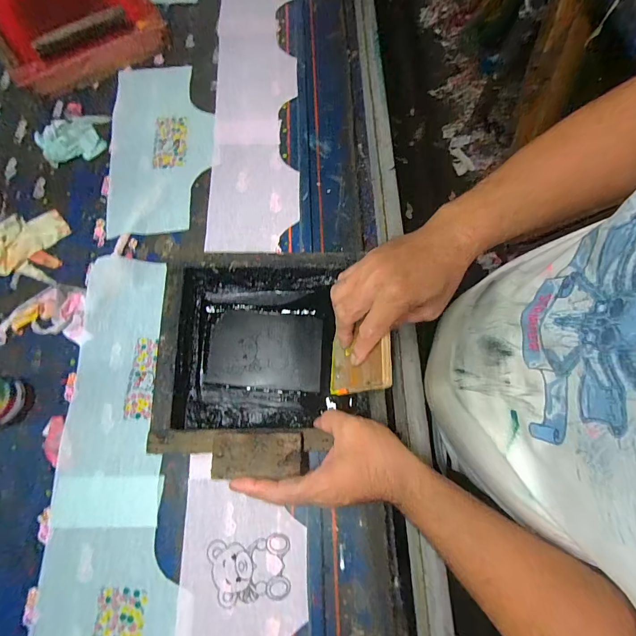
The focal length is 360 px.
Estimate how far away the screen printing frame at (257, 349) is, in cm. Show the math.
Edges: (151, 407), (386, 407)
Physical size ≈ 28.2 cm
Size in pixels = 386 - 151 = 235 px
Depth = focal length * physical size / size in pixels = 360 * 28.2 / 235 = 43.2 cm
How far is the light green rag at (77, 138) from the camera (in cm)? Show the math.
Edges: (34, 137), (110, 121)
Physical size ≈ 12.1 cm
Size in pixels = sqrt((110 - 34)^2 + (137 - 121)^2) = 78 px
Depth = focal length * physical size / size in pixels = 360 * 12.1 / 78 = 55.8 cm
